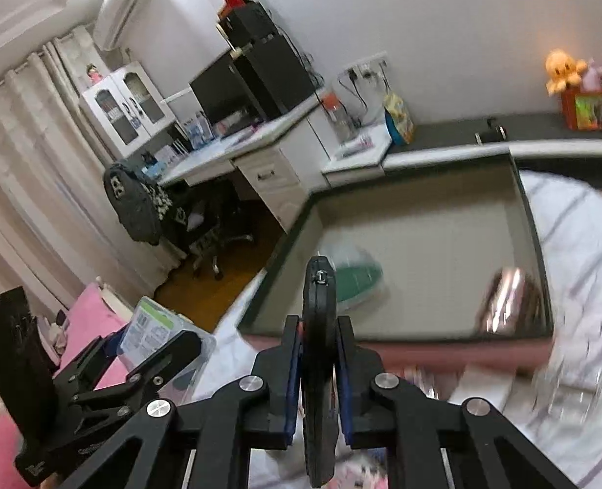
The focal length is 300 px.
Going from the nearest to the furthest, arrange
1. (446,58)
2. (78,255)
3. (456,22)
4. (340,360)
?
(340,360) < (456,22) < (446,58) < (78,255)

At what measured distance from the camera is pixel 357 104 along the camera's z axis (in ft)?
4.57

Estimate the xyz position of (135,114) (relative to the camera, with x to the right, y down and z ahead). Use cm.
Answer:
(-134.2, -104.6, 201.3)

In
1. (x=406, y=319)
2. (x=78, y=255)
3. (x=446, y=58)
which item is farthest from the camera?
(x=78, y=255)

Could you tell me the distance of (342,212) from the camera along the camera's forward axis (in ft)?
1.40

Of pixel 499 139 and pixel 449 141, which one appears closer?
pixel 499 139

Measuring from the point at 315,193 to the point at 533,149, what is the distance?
85.9 centimetres

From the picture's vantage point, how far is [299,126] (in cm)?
126.5

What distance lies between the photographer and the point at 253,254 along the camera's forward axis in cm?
203.1

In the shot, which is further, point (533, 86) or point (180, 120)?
point (180, 120)

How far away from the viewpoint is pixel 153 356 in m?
0.15

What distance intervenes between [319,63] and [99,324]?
1613 mm

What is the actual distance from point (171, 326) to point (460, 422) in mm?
170

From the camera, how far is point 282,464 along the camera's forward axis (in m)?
0.21

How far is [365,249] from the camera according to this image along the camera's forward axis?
14.22 inches

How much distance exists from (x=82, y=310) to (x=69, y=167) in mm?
1212

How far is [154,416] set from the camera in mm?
62

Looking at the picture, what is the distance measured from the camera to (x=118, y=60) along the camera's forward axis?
1.92m

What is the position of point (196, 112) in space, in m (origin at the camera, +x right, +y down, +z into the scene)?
(-0.825, -1.032, 2.105)

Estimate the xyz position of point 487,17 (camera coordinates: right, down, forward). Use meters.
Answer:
(0.710, -0.895, 0.752)

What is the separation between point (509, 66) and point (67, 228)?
9.669 feet

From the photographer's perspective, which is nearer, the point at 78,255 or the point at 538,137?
the point at 538,137

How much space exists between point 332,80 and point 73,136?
6.722 ft
